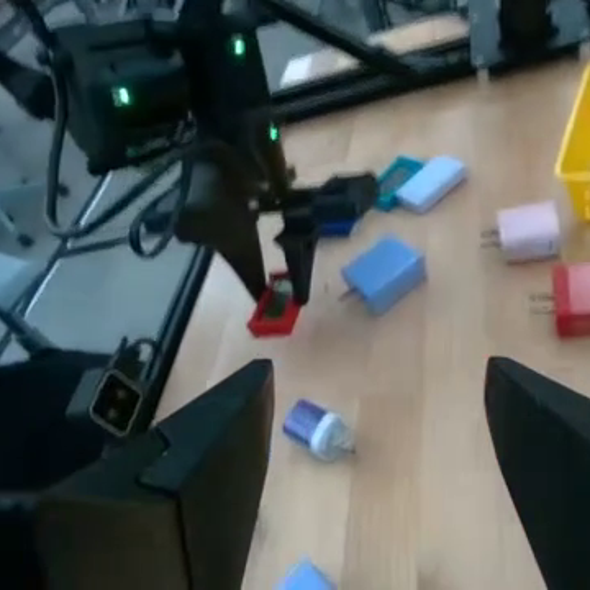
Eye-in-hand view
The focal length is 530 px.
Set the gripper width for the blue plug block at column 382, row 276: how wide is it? 59 mm
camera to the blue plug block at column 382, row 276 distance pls 425 mm
